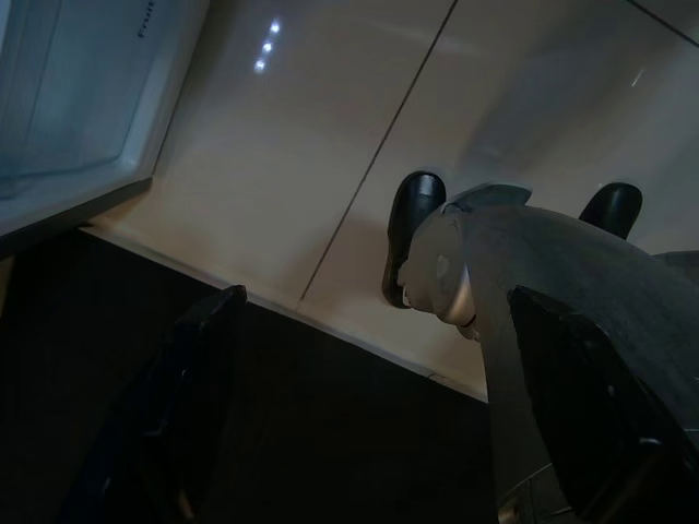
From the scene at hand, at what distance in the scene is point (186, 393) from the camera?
73mm

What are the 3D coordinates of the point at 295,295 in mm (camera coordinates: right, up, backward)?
(-82, -47, -635)

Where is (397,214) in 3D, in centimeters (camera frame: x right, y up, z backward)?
(6.1, 6.6, -58.2)

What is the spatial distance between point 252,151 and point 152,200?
160mm

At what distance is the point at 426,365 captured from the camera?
26.27 inches

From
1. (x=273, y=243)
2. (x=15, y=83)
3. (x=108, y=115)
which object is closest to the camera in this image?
(x=15, y=83)

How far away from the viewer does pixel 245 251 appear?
2.026ft

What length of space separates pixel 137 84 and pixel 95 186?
12.8cm

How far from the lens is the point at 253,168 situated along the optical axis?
22.70 inches

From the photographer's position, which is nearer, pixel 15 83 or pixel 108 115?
pixel 15 83

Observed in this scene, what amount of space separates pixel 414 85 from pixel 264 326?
39.0 centimetres

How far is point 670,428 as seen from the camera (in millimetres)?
66

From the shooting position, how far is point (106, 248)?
0.597 meters

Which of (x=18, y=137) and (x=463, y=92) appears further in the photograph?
(x=463, y=92)

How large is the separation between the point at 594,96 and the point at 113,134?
0.567 m

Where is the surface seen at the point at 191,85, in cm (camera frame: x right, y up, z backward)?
(-20.0, 22.2, -53.4)

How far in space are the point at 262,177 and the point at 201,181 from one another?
85mm

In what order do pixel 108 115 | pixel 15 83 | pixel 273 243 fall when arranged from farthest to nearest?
pixel 273 243
pixel 108 115
pixel 15 83

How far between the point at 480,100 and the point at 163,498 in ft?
1.842

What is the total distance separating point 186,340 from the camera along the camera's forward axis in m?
0.080

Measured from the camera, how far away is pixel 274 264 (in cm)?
62.4

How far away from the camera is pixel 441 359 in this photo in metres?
0.667
